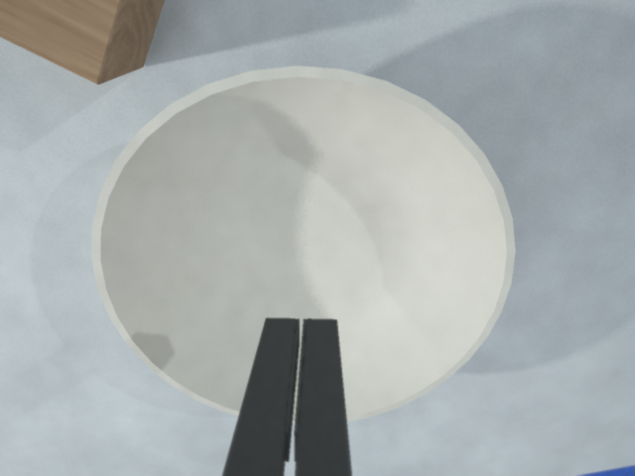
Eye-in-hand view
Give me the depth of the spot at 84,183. 17.9 cm
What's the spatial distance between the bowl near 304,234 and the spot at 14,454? 22.8 cm
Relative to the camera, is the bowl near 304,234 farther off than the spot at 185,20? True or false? True
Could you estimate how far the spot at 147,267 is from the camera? 17.5 cm
